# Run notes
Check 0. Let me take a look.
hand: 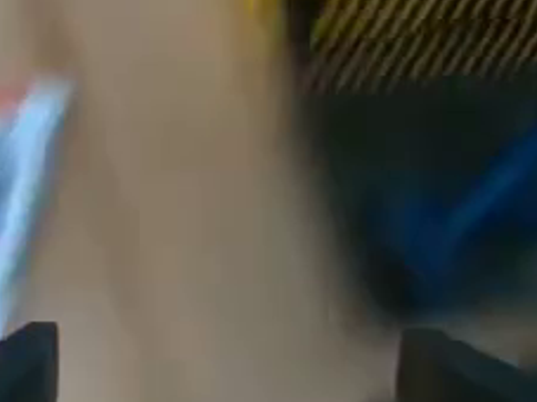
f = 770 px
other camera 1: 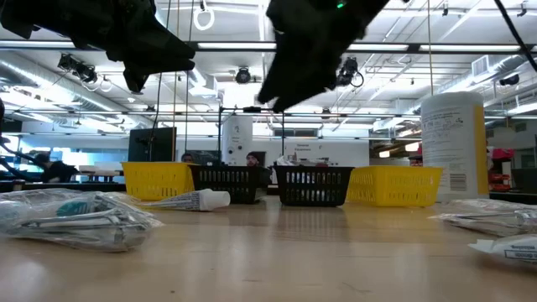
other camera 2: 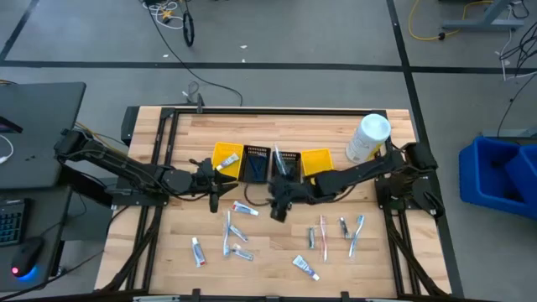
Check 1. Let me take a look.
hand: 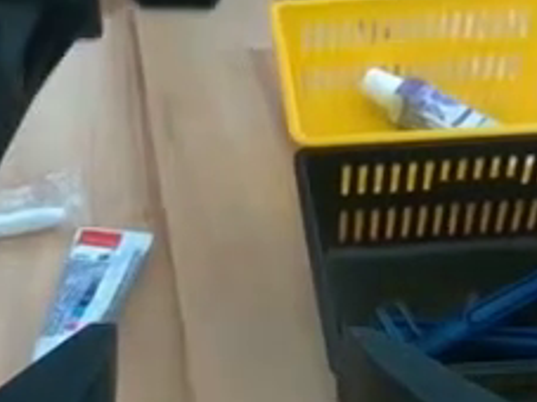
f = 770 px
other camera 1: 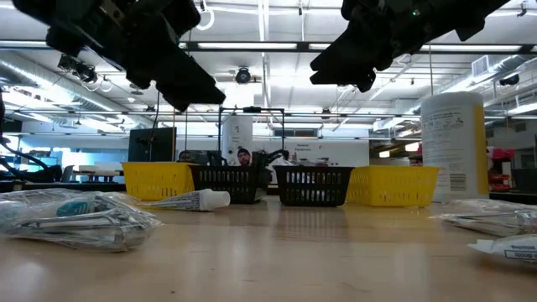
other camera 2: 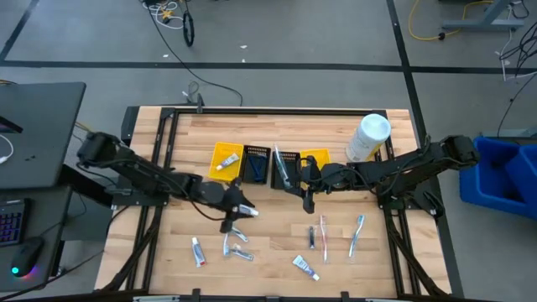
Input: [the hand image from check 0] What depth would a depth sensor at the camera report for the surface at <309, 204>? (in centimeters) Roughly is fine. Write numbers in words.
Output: Twenty-six centimetres
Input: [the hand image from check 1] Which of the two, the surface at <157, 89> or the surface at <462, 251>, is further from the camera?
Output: The surface at <157, 89>
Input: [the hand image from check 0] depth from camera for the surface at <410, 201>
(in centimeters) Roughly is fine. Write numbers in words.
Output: Twenty-six centimetres
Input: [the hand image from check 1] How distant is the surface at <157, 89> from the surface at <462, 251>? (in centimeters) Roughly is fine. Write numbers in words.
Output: Nineteen centimetres
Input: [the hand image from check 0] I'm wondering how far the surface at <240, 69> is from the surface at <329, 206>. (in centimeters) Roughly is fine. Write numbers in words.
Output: Six centimetres
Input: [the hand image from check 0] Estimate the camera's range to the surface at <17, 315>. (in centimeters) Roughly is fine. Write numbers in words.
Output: Twenty-three centimetres
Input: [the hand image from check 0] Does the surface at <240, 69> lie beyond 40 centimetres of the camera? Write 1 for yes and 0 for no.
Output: 0
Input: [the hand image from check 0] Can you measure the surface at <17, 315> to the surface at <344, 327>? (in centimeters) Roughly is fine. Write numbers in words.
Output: Ten centimetres
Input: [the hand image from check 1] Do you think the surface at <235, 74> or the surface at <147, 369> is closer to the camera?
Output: The surface at <147, 369>
